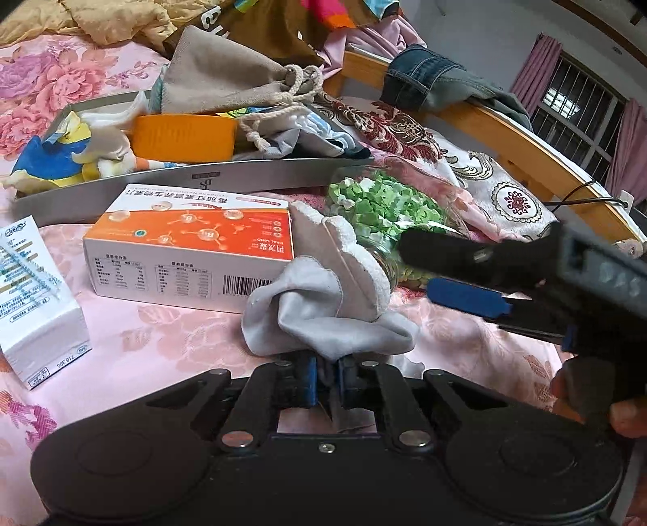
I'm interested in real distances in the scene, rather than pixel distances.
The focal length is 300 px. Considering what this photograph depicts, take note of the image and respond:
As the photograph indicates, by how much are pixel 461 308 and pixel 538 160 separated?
0.389m

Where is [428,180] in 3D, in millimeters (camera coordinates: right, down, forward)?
(116, -113, 323)

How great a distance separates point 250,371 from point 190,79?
0.245 m

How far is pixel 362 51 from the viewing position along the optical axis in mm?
481

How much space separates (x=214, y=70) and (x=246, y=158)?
9.5 centimetres

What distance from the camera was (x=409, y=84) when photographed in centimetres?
38.9

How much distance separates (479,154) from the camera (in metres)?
0.382

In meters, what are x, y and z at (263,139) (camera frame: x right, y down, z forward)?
(-0.054, -0.118, 0.233)

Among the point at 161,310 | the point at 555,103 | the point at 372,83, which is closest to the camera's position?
the point at 161,310

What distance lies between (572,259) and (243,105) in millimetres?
250

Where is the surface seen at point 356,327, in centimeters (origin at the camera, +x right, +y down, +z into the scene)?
(1.3, 2.2, 13.4)

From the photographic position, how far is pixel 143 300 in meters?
0.159

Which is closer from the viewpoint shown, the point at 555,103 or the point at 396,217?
the point at 396,217

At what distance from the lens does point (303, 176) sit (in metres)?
0.274

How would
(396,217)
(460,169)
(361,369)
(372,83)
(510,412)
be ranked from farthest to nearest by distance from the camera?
(372,83) → (460,169) → (396,217) → (361,369) → (510,412)

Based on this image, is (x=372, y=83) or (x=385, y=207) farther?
(x=372, y=83)

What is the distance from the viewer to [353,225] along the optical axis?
250 millimetres

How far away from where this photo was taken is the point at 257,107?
8.77 inches

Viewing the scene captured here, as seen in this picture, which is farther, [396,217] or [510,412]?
[396,217]

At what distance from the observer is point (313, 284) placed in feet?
0.468

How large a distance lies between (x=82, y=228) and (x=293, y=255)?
0.570 ft

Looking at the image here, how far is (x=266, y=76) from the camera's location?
0.755 ft

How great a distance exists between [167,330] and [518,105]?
644 mm
